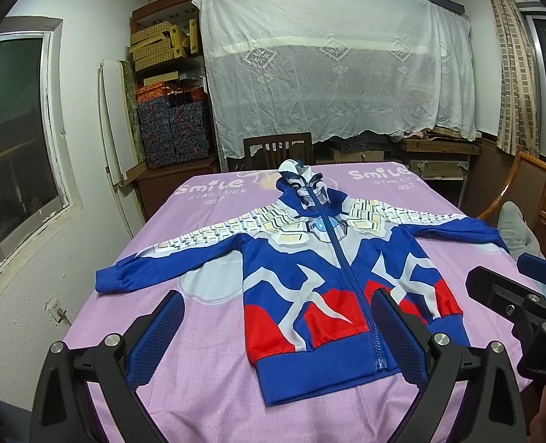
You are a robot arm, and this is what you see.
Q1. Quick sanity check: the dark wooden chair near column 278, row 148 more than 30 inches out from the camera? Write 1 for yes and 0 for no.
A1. 1

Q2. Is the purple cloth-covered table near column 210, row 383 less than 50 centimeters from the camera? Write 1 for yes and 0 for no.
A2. 1

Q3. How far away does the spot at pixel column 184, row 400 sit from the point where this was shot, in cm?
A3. I'd estimate 18.0 centimeters.

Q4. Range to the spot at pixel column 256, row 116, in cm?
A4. 120.6 centimeters, roughly.

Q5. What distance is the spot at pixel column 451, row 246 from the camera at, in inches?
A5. About 14.5 inches.

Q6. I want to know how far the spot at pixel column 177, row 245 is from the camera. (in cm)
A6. About 46.3 centimeters from the camera.

